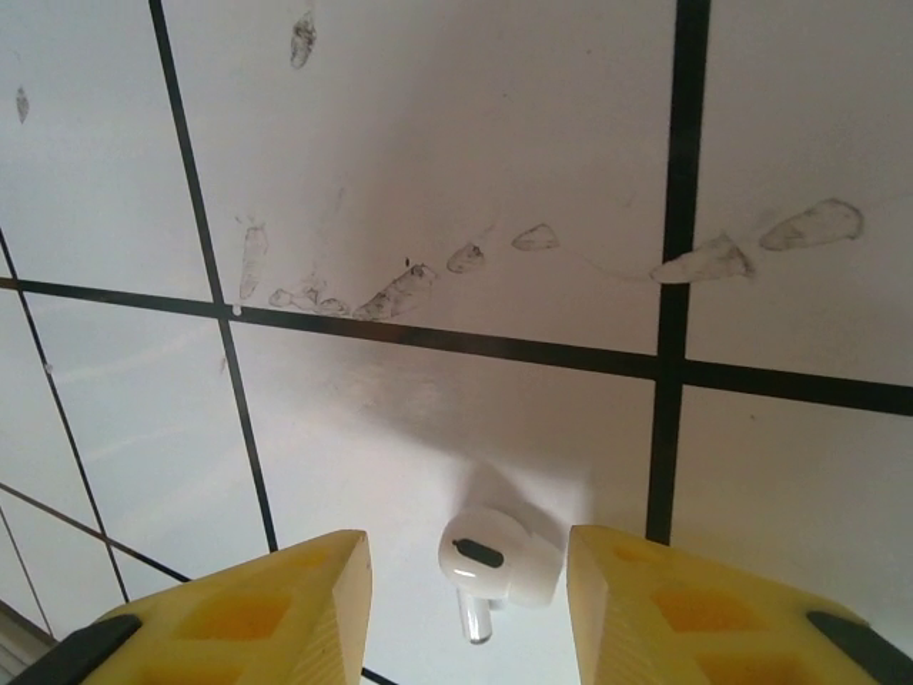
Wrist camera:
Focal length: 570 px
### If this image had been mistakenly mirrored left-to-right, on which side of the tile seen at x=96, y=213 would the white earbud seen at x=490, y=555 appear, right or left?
left

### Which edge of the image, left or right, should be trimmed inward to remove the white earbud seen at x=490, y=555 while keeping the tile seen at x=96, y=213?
right

